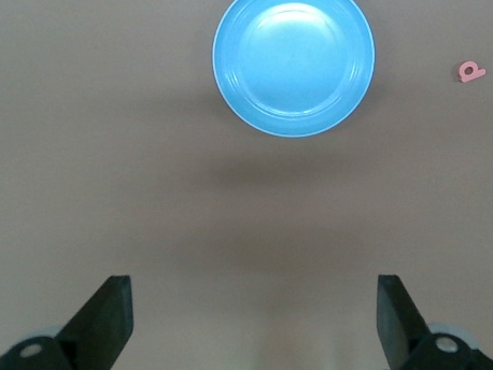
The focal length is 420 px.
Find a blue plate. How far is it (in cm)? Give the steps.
Position in the image: (294, 45)
Opposite edges: (213, 56), (374, 56)
Apparent size = 374 − 213 = 161 px
Actual size ≈ 19.6 cm
Distance = focal length × actual size ÷ apparent size = 420 × 19.6 ÷ 161 = 51.1 cm
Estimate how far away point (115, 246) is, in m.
0.59
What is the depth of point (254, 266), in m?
0.60
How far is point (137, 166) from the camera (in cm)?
56.4
